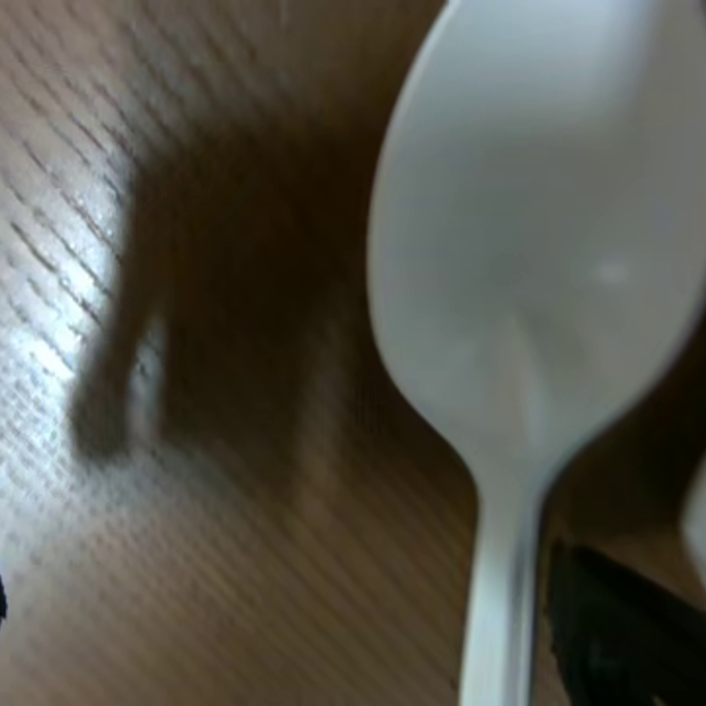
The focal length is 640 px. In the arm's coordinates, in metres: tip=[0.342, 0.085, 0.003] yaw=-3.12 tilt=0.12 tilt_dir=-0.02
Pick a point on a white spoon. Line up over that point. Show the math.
White spoon: at (550, 206)
Going straight down, the gripper lands at: (270, 514)
Error right in the picture ≈ 0.034 m
Error up in the picture ≈ 0.054 m
Picture right, in the arm's axes = (cos(yaw), sin(yaw)) = (cos(-3.12), sin(-3.12)) = (-1.000, -0.022)
Picture up, in the arm's axes = (-sin(yaw), cos(yaw)) = (0.022, -1.000)
Move = error right · picture right + error up · picture up = 0.034 · (-1.000, -0.022) + 0.054 · (0.022, -1.000) = (-0.033, -0.055) m
Goal = tip + move = (0.342, 0.085) + (-0.033, -0.055) = (0.309, 0.030) m
Distance to move = √((-0.033)² + (-0.055)²) = 0.064 m
Lined up already (within 0.02 m)? 0.064 ≥ 0.02, so no
